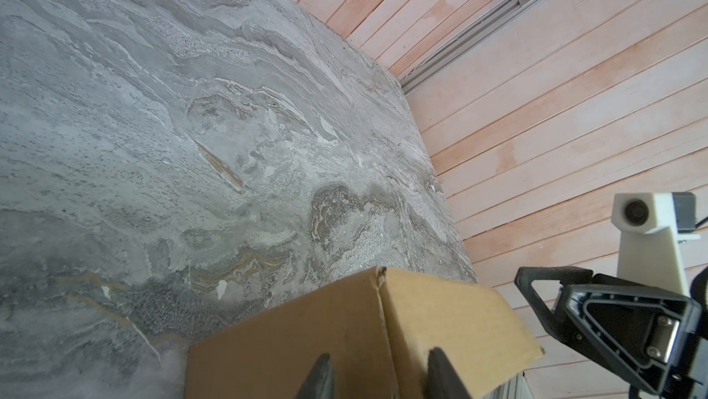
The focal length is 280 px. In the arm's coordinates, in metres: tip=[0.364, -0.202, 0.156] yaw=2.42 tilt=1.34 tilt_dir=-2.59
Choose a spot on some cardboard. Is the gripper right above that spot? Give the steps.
Cardboard: at (290, 359)
Where the gripper would land: (381, 362)
Offset right in the picture ≈ -0.005 m
Offset up in the picture ≈ 0.007 m
Picture right, in the arm's axes = (cos(yaw), sin(yaw)) = (cos(2.42), sin(2.42)) = (-0.751, 0.661)
Picture up, in the arm's axes = (-sin(yaw), cos(yaw)) = (-0.661, -0.751)
Move = offset right * picture right + offset up * picture up = -0.005 * (-0.751, 0.661) + 0.007 * (-0.661, -0.751) = (-0.001, -0.009) m
Target = tip + move = (0.364, -0.202) + (-0.001, -0.009) = (0.363, -0.211) m
Distance to move = sqrt((-0.001)^2 + (-0.009)^2) = 0.009 m
Lined up (within 0.02 m)? 0.009 < 0.02, so yes
